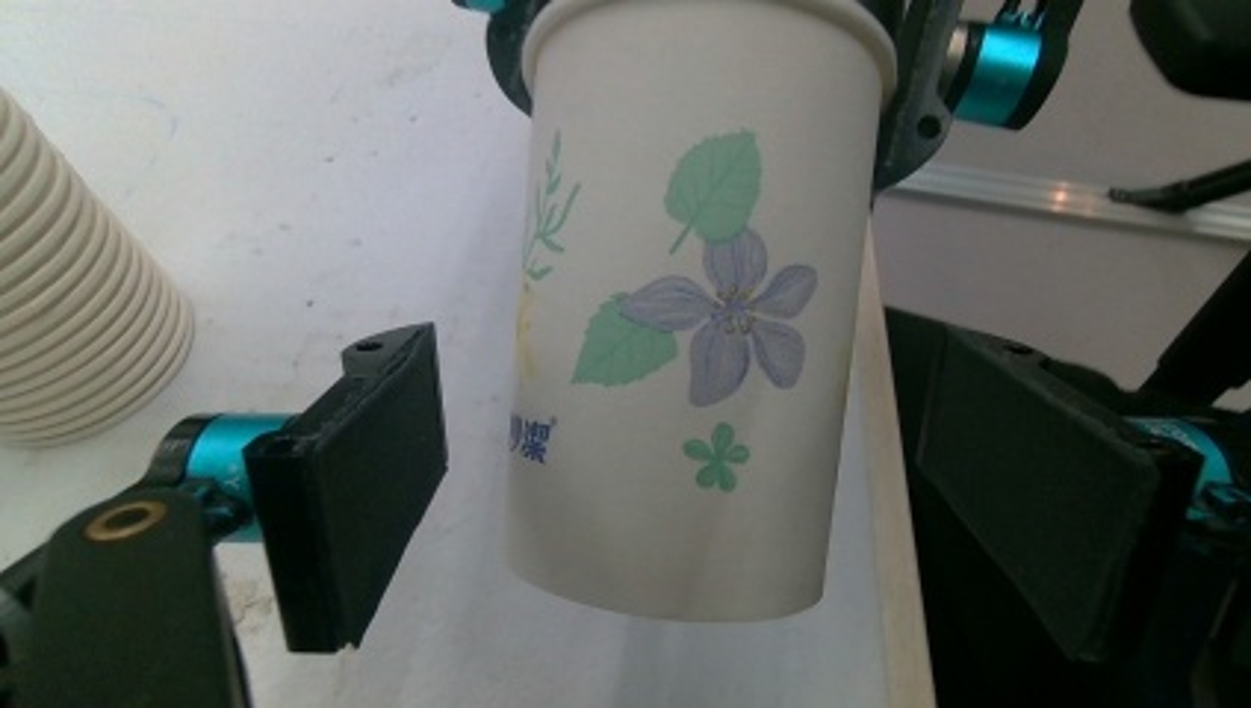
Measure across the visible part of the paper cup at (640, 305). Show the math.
Physical size ≈ 5.1 cm
Edges: (521, 301), (854, 313)
Size in the image = sqrt((854 - 521)^2 + (313 - 301)^2) = 333 px
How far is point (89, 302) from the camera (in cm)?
18.7
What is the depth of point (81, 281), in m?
0.18
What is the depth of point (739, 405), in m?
0.09
